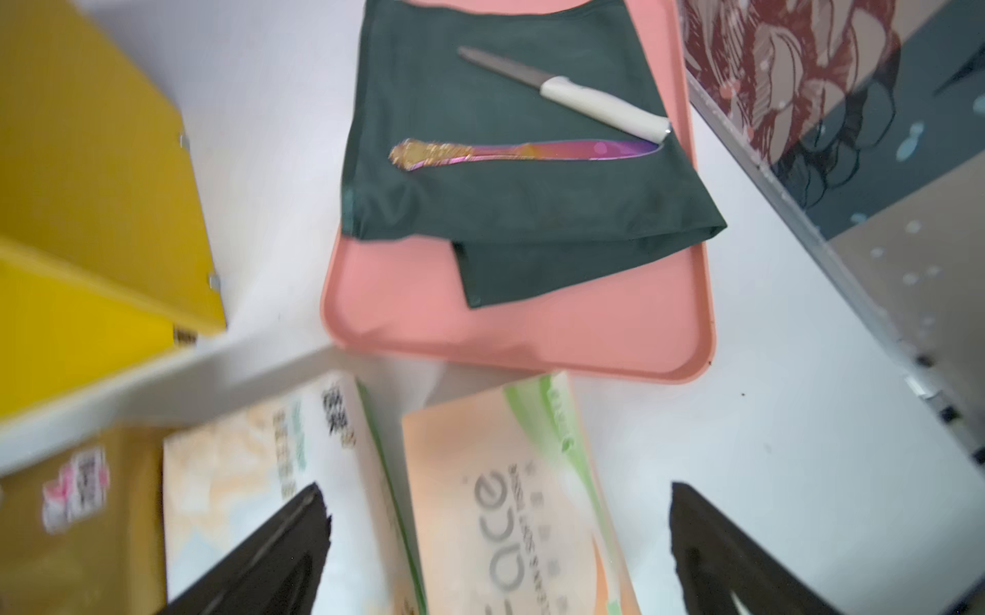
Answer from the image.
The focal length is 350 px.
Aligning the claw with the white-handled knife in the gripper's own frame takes three inches right and four inches up.
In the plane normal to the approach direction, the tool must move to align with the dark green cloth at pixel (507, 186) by zero inches right and two inches up.
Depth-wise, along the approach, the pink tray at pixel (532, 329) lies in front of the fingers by six inches.
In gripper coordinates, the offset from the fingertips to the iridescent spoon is one inch right, three inches up and nine inches forward.
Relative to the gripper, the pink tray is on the right.
